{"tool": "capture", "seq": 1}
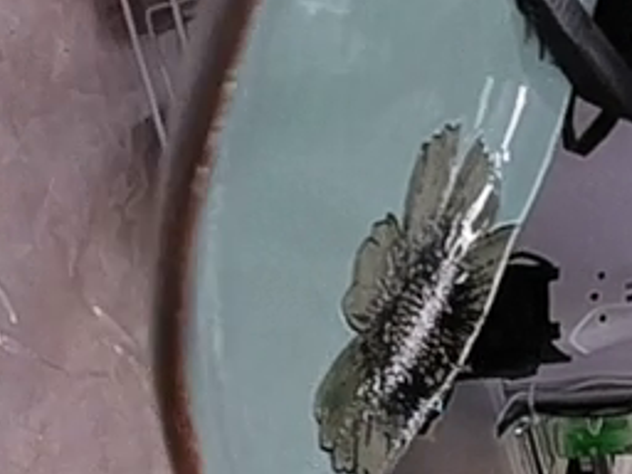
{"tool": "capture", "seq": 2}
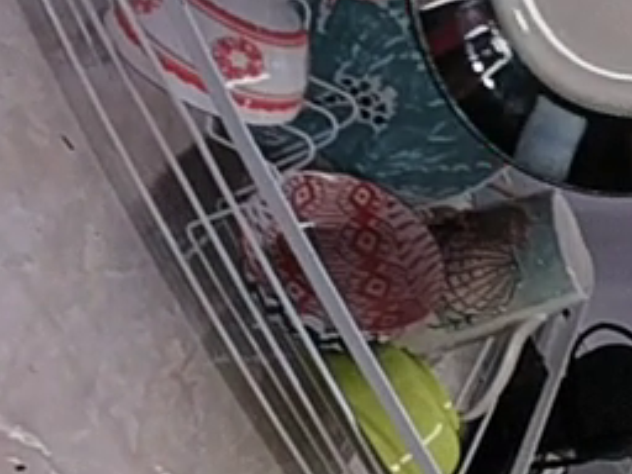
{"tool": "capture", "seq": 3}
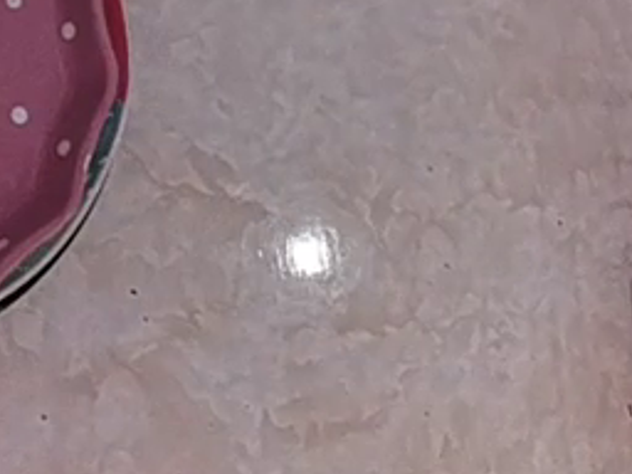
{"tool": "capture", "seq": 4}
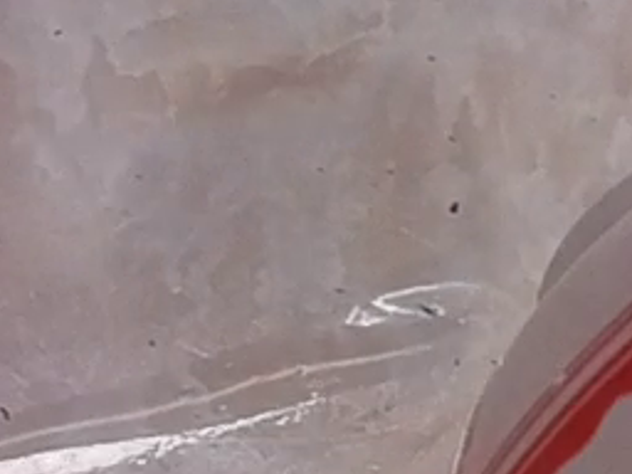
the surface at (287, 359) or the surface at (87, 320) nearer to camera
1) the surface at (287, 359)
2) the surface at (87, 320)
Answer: 2) the surface at (87, 320)
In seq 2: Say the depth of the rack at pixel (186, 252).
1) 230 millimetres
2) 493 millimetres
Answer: 2) 493 millimetres
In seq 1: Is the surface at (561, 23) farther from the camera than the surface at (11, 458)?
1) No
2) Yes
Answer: 1) No
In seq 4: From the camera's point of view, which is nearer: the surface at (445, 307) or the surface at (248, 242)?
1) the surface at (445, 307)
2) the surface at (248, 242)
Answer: 2) the surface at (248, 242)
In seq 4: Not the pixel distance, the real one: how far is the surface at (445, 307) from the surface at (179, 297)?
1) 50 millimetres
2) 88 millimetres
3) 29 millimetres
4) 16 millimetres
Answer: 2) 88 millimetres
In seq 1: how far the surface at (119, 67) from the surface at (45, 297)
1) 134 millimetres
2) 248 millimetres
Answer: 1) 134 millimetres
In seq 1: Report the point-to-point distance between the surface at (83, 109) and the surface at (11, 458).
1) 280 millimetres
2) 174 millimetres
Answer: 2) 174 millimetres
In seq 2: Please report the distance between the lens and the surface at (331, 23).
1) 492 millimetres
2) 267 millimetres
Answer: 1) 492 millimetres
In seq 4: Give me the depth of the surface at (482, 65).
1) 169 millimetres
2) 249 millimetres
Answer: 2) 249 millimetres
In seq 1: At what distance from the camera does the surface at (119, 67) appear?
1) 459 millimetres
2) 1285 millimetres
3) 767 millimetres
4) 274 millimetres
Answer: 1) 459 millimetres
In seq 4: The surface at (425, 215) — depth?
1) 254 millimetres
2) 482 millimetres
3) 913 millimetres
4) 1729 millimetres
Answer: 1) 254 millimetres
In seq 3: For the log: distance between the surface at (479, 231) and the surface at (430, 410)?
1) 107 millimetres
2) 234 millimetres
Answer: 1) 107 millimetres
